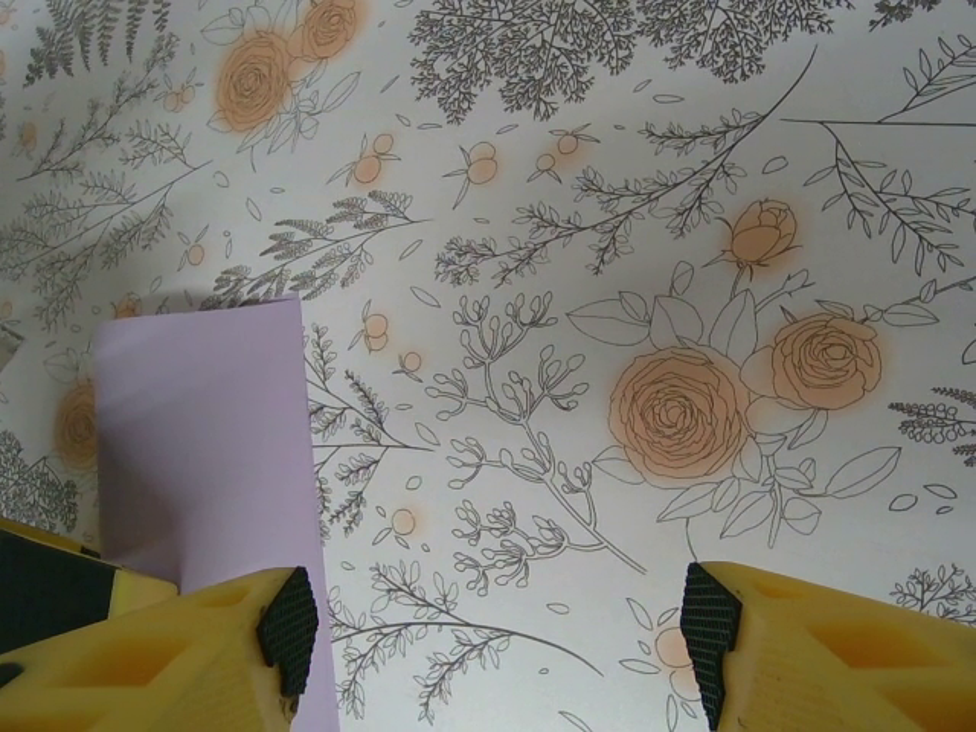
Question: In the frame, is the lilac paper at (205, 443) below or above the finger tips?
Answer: above

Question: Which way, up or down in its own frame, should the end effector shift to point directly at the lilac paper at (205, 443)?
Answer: down

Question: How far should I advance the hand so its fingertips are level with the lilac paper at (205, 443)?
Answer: 136 millimeters

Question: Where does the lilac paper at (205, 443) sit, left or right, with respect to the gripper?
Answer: left

